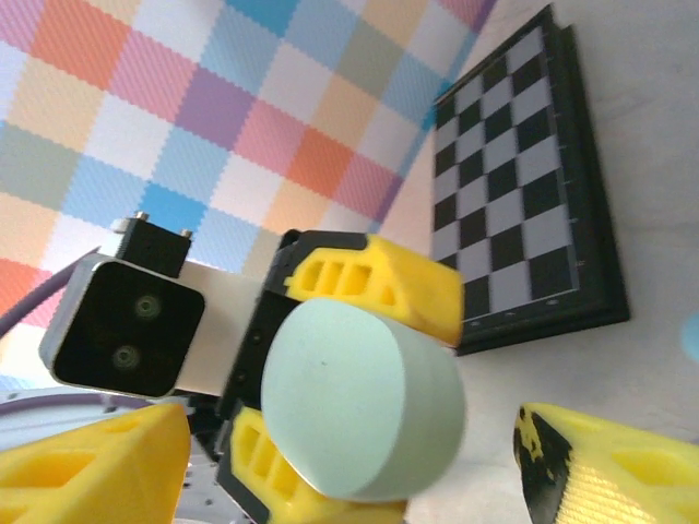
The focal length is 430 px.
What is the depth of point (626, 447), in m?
0.07
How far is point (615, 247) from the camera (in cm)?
34.9
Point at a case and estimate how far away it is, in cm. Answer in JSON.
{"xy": [366, 399], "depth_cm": 8.9}
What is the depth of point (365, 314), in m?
0.10
